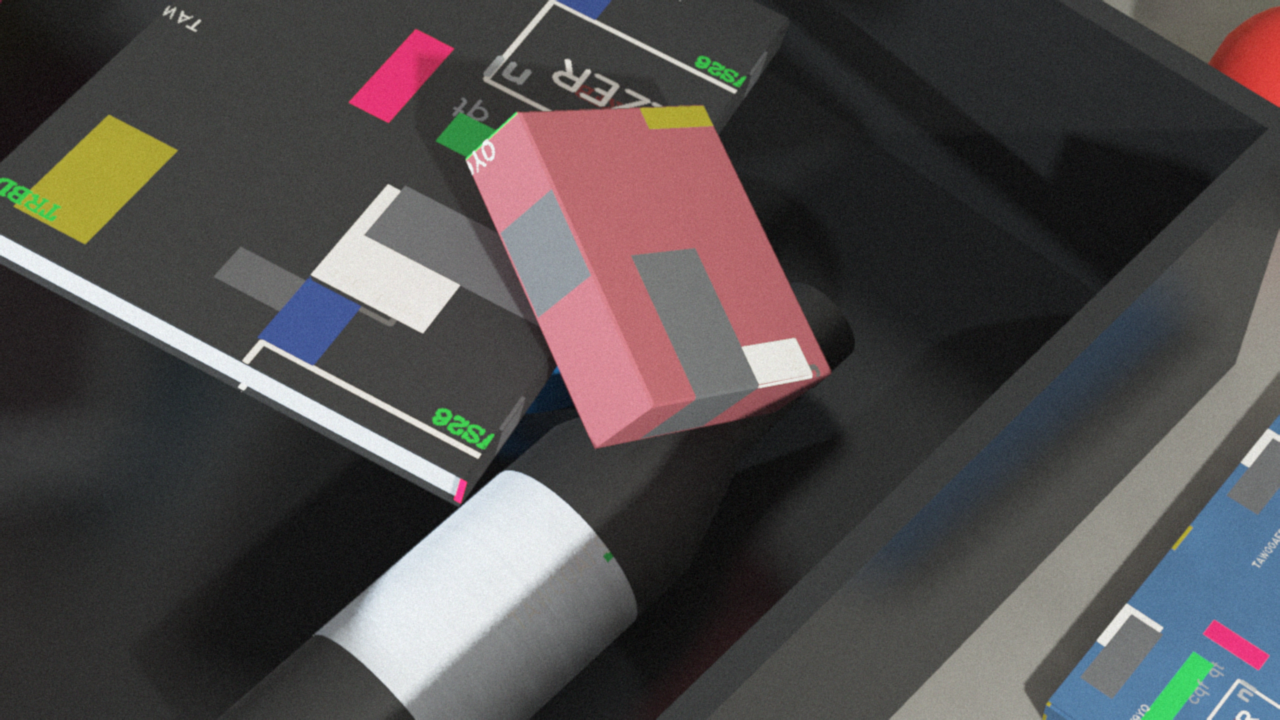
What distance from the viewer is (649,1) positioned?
73.2 centimetres

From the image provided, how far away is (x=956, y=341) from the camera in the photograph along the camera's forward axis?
2.421 ft

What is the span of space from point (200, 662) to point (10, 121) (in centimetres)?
24.4

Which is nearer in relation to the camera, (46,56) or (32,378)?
(32,378)

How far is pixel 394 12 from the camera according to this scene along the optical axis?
27.49 inches

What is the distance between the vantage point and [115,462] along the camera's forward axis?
722mm

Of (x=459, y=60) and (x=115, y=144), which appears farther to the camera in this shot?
(x=459, y=60)

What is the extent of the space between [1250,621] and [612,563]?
0.196 meters

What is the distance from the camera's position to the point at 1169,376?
0.676 meters

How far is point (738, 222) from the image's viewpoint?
25.61 inches

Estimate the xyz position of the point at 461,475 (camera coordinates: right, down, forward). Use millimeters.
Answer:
(-48, 31, 585)

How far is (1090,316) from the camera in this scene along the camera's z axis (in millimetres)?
598

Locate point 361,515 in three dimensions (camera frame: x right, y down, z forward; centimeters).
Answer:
(-9.0, 5.0, 70.7)

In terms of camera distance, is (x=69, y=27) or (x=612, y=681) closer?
(x=612, y=681)

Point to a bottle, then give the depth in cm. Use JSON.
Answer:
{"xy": [527, 574], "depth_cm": 62.6}

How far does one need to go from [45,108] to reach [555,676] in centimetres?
32.4

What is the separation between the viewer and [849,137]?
0.791 m

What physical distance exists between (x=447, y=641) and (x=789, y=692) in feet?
0.337
